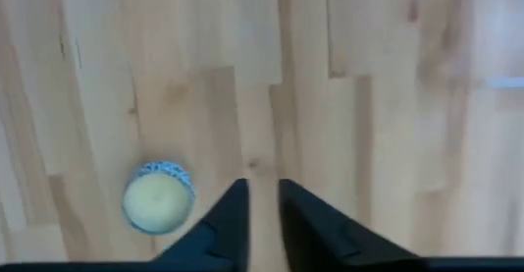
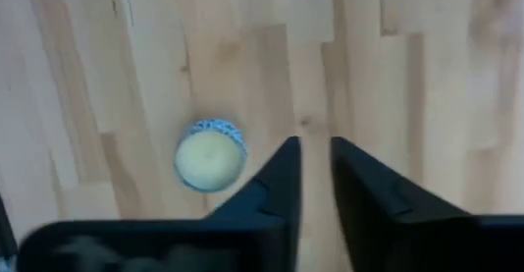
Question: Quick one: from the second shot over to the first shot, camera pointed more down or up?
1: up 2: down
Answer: 1

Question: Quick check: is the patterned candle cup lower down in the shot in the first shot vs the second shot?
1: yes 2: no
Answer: 1

